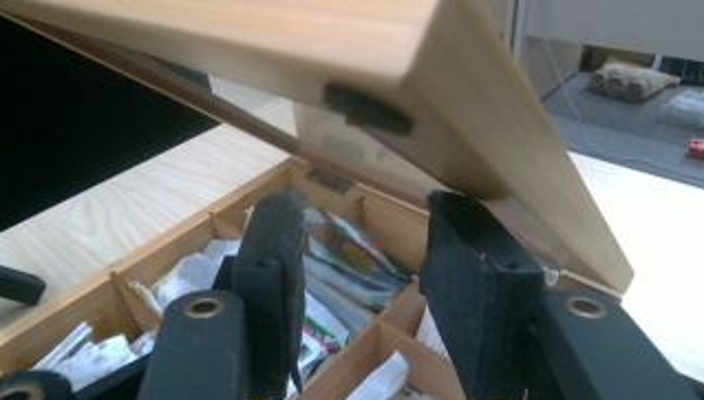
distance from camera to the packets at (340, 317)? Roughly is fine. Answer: approximately 0.24 m
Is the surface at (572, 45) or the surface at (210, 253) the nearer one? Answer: the surface at (210, 253)
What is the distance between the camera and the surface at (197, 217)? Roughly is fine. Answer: approximately 0.30 m
